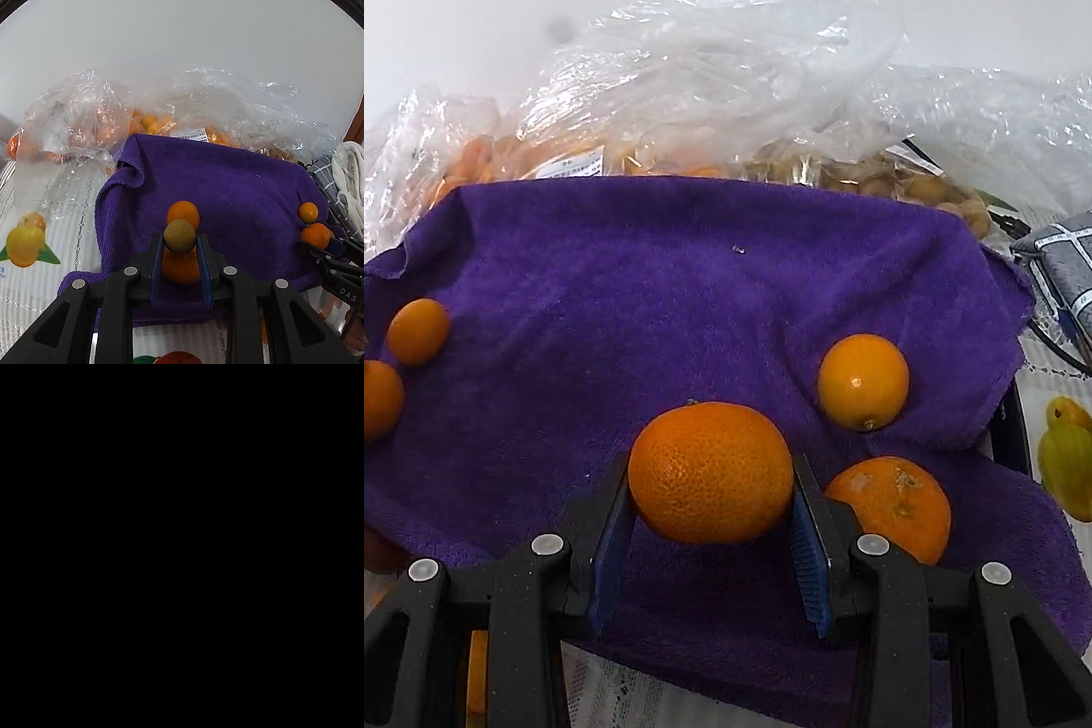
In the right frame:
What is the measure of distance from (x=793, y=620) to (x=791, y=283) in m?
0.147

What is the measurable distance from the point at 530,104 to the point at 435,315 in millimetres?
166

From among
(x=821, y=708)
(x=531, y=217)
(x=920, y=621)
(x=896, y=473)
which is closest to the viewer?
(x=920, y=621)

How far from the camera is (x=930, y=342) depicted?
6.53 inches

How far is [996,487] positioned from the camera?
0.367ft

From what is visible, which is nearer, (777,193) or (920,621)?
(920,621)

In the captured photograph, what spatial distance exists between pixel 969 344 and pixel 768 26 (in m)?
0.216

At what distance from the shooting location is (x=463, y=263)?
0.229 metres

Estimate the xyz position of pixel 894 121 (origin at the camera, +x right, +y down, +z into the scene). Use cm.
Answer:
(8.1, -11.5, 16.9)

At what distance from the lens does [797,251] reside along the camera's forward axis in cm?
21.0

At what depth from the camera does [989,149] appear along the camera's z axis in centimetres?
16.4

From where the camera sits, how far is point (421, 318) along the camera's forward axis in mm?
167

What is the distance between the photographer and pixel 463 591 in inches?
2.44

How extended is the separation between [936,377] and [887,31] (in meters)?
0.195

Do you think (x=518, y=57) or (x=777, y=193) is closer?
(x=777, y=193)

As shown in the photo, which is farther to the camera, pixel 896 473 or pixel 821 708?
pixel 896 473

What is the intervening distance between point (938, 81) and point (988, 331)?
132 millimetres

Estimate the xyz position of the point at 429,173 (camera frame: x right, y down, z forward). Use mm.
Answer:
(-224, -144, 238)

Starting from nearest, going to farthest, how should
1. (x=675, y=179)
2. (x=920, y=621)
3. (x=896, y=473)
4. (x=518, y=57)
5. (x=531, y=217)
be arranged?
(x=920, y=621)
(x=896, y=473)
(x=675, y=179)
(x=531, y=217)
(x=518, y=57)

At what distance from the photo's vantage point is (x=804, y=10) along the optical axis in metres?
0.180

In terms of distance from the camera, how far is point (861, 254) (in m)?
0.197

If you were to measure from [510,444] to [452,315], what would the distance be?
10.2cm

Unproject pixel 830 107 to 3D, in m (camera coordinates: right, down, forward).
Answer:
(0.060, -0.145, 0.204)
